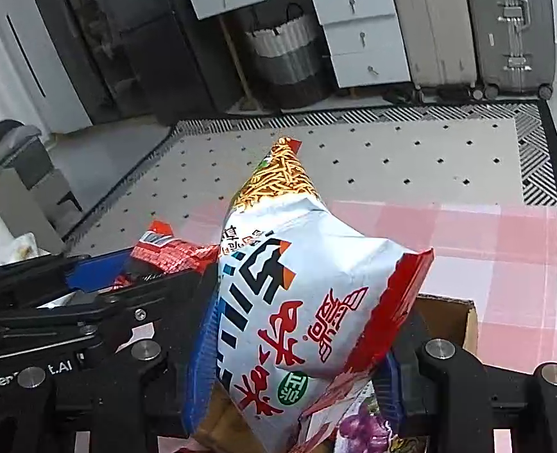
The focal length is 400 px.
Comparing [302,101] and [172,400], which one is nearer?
[172,400]

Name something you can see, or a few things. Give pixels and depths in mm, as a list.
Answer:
- white noodle bag (305, 313): 93 mm

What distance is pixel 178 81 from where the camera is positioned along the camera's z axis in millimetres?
2190

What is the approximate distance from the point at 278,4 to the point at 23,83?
7.839 feet

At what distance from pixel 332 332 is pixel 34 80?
3.59m

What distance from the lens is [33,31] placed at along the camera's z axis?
2.37 m

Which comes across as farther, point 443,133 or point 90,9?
point 90,9

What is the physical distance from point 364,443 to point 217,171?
5.373 feet

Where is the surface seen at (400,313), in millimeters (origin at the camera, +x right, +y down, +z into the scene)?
(26, 19, 81)

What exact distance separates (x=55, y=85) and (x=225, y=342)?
3.37 m

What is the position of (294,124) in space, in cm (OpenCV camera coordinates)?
(8.1, -52.4, 198.2)

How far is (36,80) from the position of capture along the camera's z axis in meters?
2.73

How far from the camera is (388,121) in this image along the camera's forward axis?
1.71 m

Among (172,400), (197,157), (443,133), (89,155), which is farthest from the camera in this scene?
(89,155)

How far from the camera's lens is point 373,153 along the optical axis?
156.4 cm

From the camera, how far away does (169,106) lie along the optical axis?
2.37m

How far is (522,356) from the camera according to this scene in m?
0.30

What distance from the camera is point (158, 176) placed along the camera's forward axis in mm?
1986
